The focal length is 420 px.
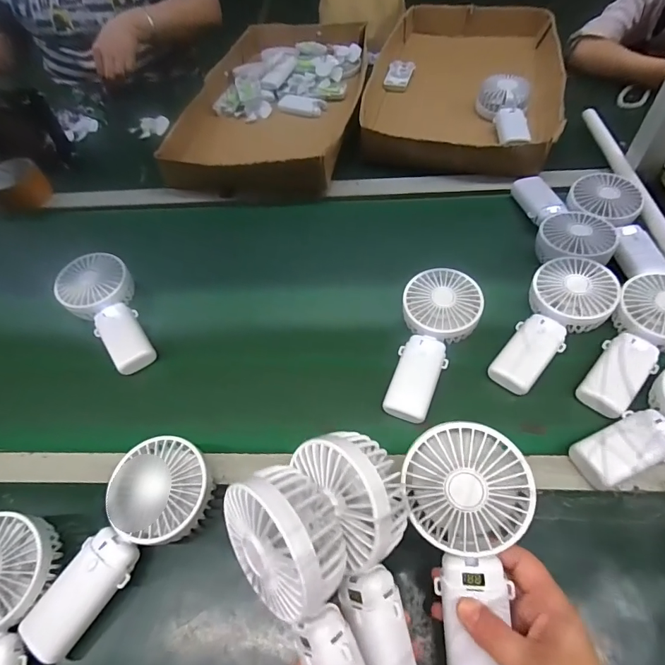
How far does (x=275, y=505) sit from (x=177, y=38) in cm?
103.6

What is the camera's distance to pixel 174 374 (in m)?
0.52

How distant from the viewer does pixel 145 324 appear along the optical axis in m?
0.52

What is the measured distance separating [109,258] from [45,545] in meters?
0.33

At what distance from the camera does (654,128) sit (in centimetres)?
54.7

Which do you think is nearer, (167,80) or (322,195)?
(322,195)

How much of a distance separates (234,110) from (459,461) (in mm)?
761

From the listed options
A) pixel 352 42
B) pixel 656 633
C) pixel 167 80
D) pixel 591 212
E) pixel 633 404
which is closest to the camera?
pixel 656 633

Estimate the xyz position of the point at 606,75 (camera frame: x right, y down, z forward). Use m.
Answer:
(0.487, -0.458, 0.751)

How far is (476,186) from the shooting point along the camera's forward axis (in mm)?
635

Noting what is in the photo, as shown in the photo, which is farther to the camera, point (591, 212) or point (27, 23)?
point (27, 23)

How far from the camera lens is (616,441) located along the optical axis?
1.284 feet

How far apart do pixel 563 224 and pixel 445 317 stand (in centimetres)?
20.8

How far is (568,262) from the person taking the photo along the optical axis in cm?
48.4

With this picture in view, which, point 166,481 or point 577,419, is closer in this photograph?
point 166,481

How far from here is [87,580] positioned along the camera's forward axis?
34.1 cm

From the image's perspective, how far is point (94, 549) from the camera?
1.155 feet

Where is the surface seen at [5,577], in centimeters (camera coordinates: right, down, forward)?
(-26.6, 20.0, 34.4)

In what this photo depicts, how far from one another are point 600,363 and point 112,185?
863 millimetres

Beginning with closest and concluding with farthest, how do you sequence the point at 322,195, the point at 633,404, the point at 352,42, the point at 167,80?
the point at 633,404 → the point at 322,195 → the point at 352,42 → the point at 167,80

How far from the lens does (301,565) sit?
0.23 m

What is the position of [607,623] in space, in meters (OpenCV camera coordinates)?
(0.230, 0.244, 0.354)

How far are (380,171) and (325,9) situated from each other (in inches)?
54.59
